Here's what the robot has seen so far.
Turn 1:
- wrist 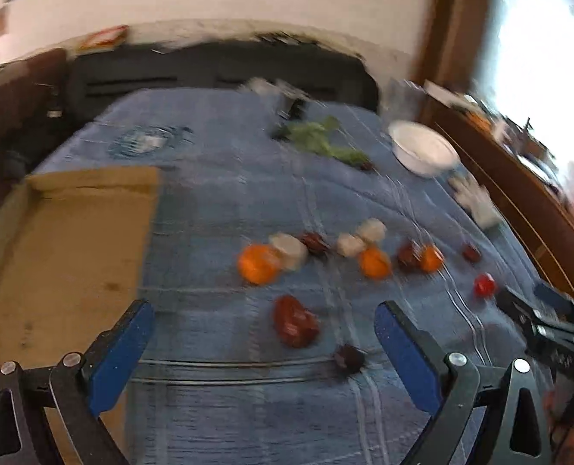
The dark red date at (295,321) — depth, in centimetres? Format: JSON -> {"value_cm": 19.2}
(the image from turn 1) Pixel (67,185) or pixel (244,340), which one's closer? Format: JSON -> {"value": "pixel (244,340)"}
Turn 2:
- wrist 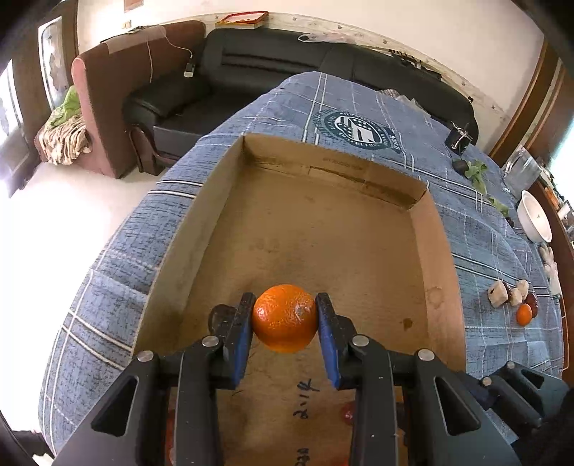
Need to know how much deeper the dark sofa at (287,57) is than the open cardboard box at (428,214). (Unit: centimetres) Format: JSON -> {"value_cm": 73.4}
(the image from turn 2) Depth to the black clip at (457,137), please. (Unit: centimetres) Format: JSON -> {"value_cm": 35.5}
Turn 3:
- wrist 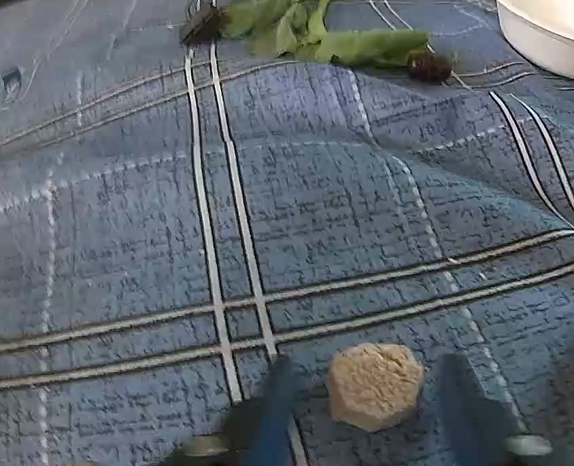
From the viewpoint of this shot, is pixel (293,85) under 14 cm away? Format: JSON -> {"value": false}
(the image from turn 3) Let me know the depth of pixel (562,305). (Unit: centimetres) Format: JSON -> {"value_cm": 13.3}
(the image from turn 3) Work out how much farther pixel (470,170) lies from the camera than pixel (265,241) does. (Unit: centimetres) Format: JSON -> {"value_cm": 2.7}
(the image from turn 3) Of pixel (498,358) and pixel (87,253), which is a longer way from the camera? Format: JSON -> {"value": "pixel (87,253)"}
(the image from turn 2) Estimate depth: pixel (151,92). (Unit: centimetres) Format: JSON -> {"value_cm": 83.2}
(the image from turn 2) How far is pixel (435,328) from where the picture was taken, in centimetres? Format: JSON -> {"value_cm": 14.3}
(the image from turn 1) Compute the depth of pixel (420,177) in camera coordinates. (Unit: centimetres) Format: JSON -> {"value_cm": 45.0}
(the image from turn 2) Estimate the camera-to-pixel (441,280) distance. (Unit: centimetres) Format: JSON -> {"value_cm": 15.4}
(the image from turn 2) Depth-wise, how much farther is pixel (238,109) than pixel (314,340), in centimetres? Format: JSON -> {"value_cm": 85.0}
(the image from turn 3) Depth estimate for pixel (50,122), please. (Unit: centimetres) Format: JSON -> {"value_cm": 21.8}
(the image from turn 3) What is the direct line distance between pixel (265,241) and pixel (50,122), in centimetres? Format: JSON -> {"value_cm": 16.6}
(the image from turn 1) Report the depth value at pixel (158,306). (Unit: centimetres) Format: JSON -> {"value_cm": 19.6}
